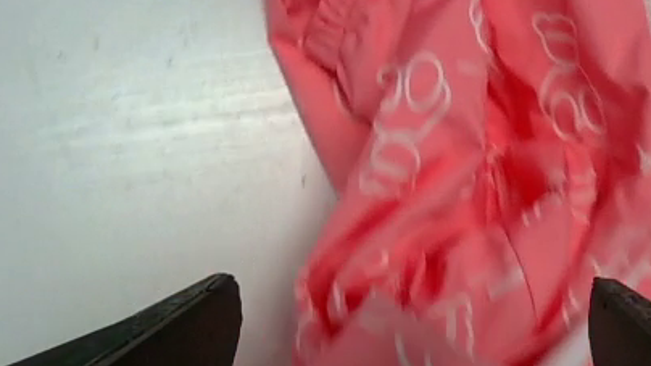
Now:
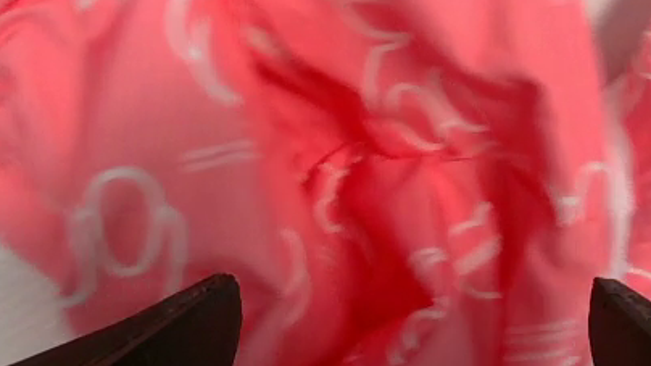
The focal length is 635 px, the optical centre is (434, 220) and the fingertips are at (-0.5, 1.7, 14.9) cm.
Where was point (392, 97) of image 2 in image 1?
[555, 101]
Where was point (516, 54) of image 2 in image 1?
[638, 73]
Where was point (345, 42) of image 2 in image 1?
[538, 62]
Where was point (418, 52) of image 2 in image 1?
[578, 75]
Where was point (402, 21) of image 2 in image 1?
[575, 54]
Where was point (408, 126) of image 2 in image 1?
[559, 121]
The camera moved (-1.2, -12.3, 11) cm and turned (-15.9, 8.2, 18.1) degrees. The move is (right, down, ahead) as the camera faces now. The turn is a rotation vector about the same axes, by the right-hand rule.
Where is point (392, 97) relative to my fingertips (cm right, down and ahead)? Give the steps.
Match in image 1: (555, 101)
Lens distortion: small
Without the rotation = (555, 101) rotated by (15.9, -8.2, -18.1) degrees = (395, -112)
Disparity in y = -112 - 97 = -209 px
Pixels from centre = -112 - 220 = -332 px
Depth = (focal length × move down - pixels from centre × move ahead) / disparity = (635 × (-12.3) - (-332) × 11) / (-209) = (-7810.5 - (-3652)) / (-209) = -4158.5 / (-209) = 19.9 cm
Right of the camera = (x - centre x) × depth / focal length = (392 - 434) × 19.9 / 635 = -1.3 cm
Down from the camera = (y - centre y) × depth / focal length = (97 - 220) × 19.9 / 635 = -3.9 cm
From the fingertips = (right, down, depth) - fingertips = (-1.3, -3.9, 19.9) - (-0.5, 1.7, 14.9) = (-0.8, -5.6, 5.0) cm
Would the fingertips close on that exact spot? no
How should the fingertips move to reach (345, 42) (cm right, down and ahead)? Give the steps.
Match in image 1: (538, 62)
Lens distortion: small
Without the rotation = (538, 62) rotated by (15.9, -8.2, -18.1) degrees = (364, -154)
Disparity in y = -154 - 42 = -196 px
Pixels from centre = -154 - 220 = -374 px
Depth = (focal length × move down - pixels from centre × move ahead) / disparity = (635 × (-12.3) - (-374) × 11) / (-196) = (-7810.5 - (-4114)) / (-196) = -3696.5 / (-196) = 18.9 cm
Right of the camera = (x - centre x) × depth / focal length = (345 - 434) × 18.9 / 635 = -2.6 cm
Down from the camera = (y - centre y) × depth / focal length = (42 - 220) × 18.9 / 635 = -5.3 cm
From the fingertips = (right, down, depth) - fingertips = (-2.6, -5.3, 18.9) - (-0.5, 1.7, 14.9) = (-2.1, -7.0, 4.0) cm
Would the fingertips close on that exact spot? no
